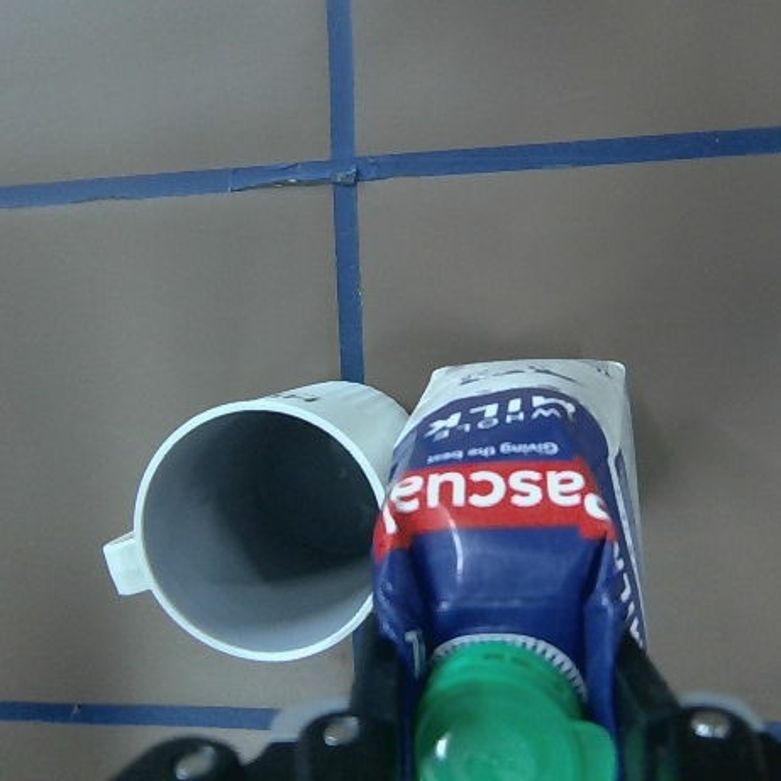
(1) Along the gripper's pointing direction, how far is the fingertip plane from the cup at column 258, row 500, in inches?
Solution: About 6.6 inches.
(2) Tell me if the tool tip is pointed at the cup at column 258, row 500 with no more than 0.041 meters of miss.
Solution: nope
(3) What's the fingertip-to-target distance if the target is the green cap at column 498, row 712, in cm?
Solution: 3.1 centimeters away.
